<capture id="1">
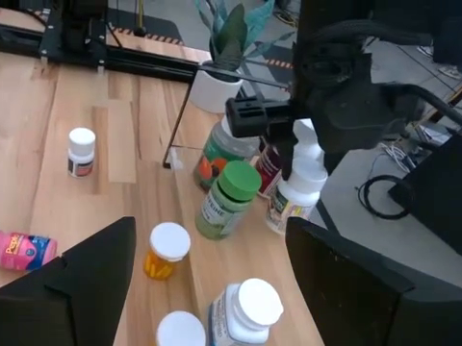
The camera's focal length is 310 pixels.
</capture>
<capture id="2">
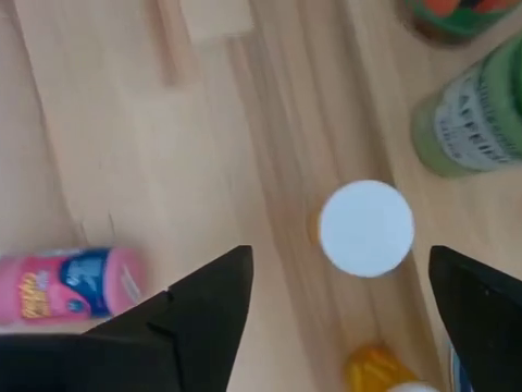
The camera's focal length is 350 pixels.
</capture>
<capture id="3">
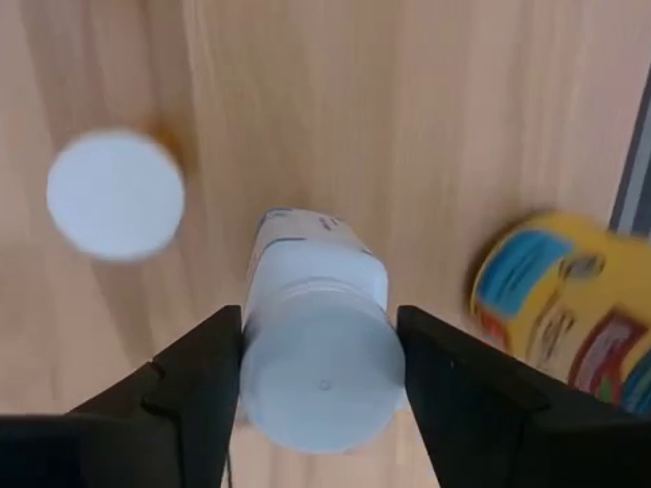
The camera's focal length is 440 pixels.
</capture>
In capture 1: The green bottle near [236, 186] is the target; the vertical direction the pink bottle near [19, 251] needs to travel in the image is up.
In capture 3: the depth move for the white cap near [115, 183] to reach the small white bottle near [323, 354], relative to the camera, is closer
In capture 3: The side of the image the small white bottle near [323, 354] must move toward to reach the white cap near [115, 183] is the left.
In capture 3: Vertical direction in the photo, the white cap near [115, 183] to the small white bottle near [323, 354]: down.
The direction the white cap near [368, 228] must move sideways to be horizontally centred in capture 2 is left.
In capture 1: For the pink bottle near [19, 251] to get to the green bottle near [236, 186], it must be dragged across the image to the right.
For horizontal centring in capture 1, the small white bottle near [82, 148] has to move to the right.
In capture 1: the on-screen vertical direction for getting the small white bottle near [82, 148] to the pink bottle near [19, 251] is down
